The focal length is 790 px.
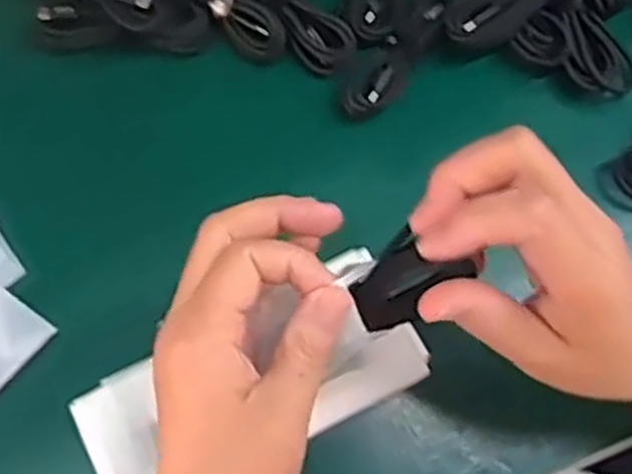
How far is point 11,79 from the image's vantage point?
51.1 centimetres

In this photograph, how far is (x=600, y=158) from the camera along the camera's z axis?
503mm

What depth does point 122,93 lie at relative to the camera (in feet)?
1.76

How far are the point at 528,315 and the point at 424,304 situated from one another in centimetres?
4.1

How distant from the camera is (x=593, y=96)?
0.49 metres

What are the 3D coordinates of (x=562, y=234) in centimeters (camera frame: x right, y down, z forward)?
(8.5, -0.2, 28.2)

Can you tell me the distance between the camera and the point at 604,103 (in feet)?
1.61

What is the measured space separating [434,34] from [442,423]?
226mm

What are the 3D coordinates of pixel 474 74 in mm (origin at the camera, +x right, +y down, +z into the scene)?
(104, -109, 517)

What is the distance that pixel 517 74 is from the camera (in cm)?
50.6

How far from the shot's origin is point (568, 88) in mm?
495

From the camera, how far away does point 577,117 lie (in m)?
0.50

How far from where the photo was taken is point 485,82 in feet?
1.70

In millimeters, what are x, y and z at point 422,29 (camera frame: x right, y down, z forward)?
(66, -131, 484)
